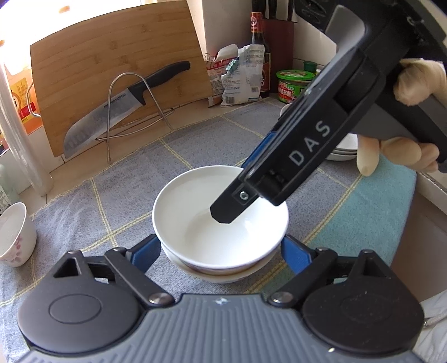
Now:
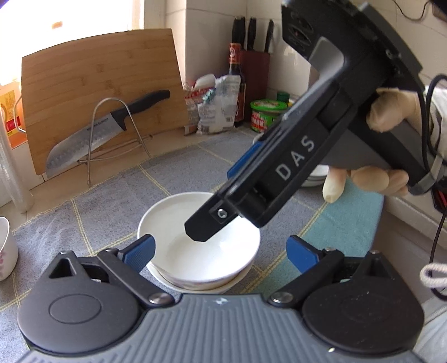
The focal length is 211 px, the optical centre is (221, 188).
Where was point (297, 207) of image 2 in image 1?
[328, 183]
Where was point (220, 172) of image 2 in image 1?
[246, 144]
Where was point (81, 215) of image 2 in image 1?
[101, 194]
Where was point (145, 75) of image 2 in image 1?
[163, 47]
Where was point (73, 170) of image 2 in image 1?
[93, 149]
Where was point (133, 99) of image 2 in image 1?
[151, 73]
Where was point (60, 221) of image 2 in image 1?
[79, 202]
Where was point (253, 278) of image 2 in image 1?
[279, 261]
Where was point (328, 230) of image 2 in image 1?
[360, 209]
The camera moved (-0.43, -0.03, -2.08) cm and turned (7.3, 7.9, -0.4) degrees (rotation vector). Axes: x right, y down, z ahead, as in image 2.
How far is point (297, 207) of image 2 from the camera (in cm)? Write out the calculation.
In image 1: (328, 183)
Lens distortion: too large to triangulate
Depth by eye ≈ 31.6 cm
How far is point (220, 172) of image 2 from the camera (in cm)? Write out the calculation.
In image 1: (246, 144)
Lens distortion: small
Corrected for the turn = (246, 144) rotated by (-7.3, -7.9, 0.4) degrees = (217, 172)
Disparity in x = 217 − 220 = -3 px, too small to triangulate
Depth by eye ≈ 38.8 cm
